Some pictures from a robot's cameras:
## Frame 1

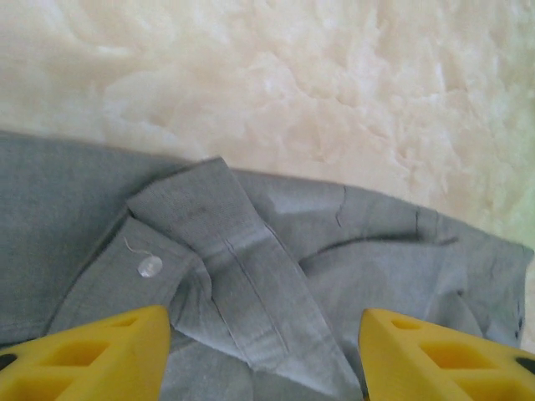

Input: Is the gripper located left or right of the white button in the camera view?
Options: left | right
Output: right
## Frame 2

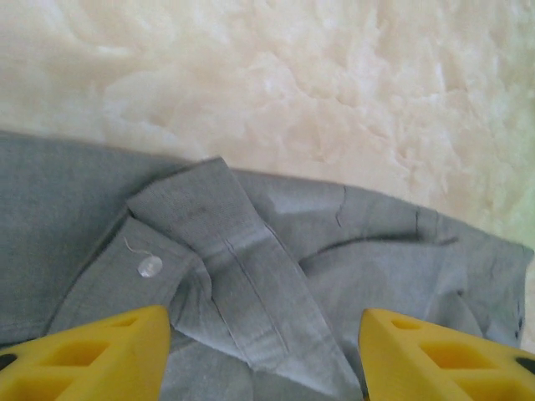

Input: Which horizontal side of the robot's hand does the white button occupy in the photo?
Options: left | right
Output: left
